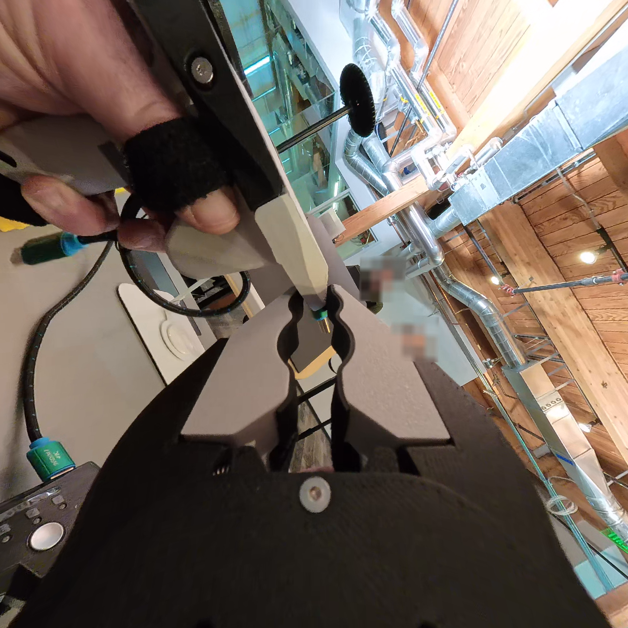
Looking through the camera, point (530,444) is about 4.6 meters away.
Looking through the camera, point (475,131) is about 2.2 meters away.
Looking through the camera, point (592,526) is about 4.6 meters away.
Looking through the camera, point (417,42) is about 2.5 meters away.
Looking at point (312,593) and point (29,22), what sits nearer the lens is point (312,593).
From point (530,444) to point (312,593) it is 6.4 meters.
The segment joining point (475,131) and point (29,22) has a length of 3.0 meters.
